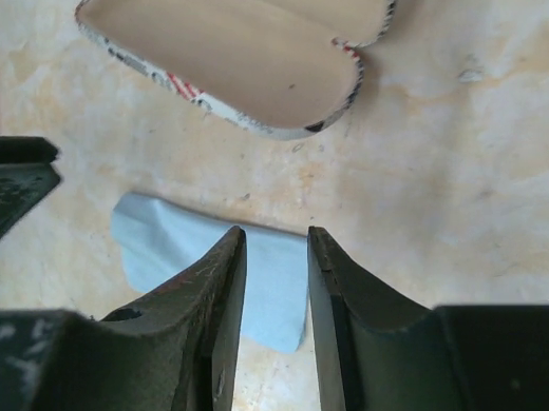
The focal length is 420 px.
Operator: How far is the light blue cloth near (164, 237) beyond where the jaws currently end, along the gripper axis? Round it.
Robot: roughly 0.06 meters
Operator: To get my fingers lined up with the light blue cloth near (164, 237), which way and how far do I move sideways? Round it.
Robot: left: 0.08 meters
